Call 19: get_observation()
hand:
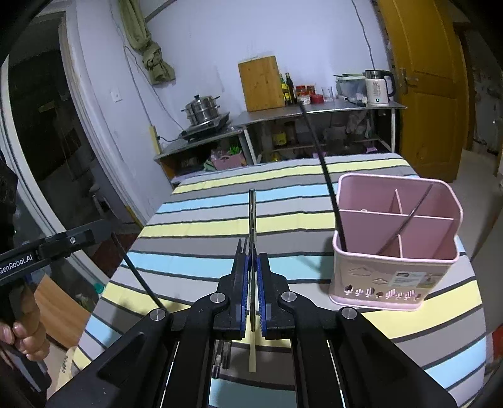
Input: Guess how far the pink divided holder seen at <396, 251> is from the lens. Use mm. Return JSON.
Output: {"estimate_mm": 152}
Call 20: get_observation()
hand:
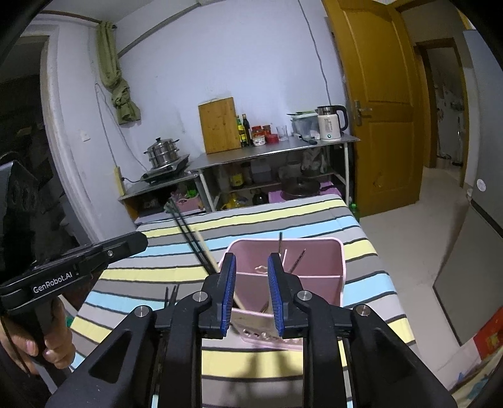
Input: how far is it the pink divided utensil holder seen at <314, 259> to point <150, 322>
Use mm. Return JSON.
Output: {"estimate_mm": 223}
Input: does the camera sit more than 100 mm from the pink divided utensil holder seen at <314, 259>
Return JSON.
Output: {"estimate": true}
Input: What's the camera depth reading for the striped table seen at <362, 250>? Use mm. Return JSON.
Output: {"estimate_mm": 350}
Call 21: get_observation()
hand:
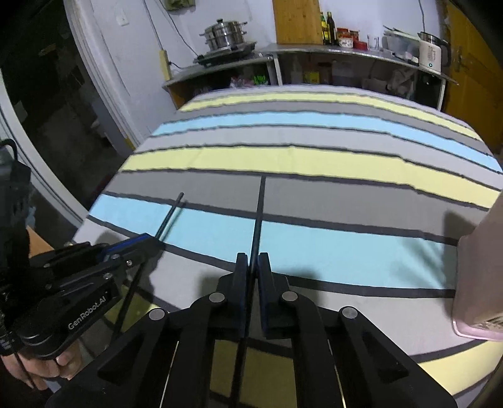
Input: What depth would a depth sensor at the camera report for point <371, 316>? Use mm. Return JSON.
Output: {"estimate_mm": 99}
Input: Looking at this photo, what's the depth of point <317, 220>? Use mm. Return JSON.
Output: {"estimate_mm": 156}
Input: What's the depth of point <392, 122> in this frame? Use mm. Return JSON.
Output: {"estimate_mm": 221}
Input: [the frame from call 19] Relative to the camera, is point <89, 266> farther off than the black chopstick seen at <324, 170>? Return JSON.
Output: {"estimate": true}
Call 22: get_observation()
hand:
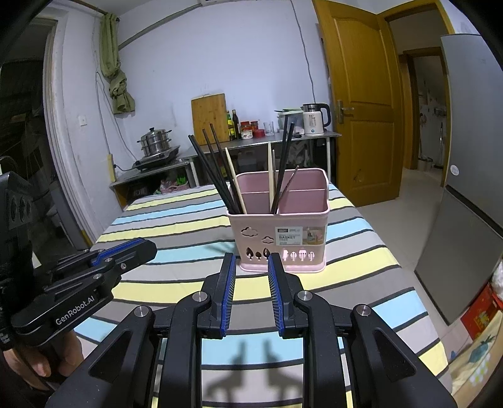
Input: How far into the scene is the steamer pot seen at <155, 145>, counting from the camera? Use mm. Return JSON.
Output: {"estimate_mm": 1340}
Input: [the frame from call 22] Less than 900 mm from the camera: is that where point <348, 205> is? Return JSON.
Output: {"estimate": true}
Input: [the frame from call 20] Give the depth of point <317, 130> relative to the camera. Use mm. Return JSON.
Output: {"estimate_mm": 1293}
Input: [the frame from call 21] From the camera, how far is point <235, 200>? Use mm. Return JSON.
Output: {"estimate_mm": 191}
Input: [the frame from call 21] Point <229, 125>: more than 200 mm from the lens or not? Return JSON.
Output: {"estimate": true}
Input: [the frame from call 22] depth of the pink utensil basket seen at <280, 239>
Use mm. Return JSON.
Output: {"estimate_mm": 274}
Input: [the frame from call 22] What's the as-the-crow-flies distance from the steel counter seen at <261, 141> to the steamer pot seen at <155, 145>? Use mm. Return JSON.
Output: {"estimate_mm": 824}
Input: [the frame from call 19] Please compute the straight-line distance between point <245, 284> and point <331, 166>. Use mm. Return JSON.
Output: {"estimate_mm": 493}
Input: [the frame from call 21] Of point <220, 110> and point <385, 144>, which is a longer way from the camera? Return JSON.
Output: {"estimate": "point <220, 110>"}
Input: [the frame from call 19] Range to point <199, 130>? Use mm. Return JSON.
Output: {"estimate_mm": 1220}
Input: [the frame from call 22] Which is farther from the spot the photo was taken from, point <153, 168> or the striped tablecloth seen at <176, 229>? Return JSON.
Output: {"estimate": "point <153, 168>"}
